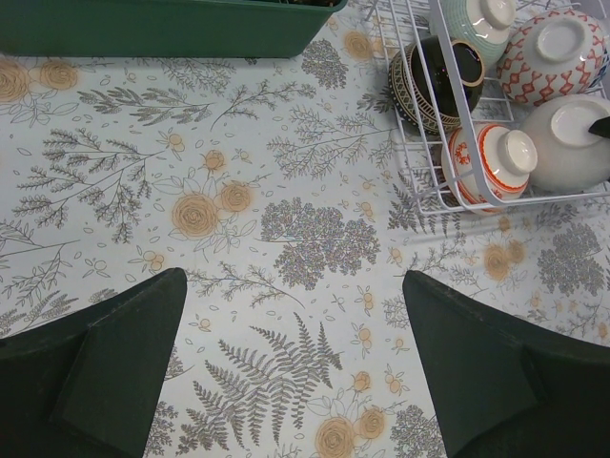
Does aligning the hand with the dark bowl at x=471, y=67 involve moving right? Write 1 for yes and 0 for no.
1
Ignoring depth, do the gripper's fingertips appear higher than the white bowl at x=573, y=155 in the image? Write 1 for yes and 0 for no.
0
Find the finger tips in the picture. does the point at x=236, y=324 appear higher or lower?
lower
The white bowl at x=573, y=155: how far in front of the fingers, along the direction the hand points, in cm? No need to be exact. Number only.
25
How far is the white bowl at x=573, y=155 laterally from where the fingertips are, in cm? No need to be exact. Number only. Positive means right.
+30
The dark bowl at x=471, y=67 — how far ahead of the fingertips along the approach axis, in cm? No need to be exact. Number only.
30
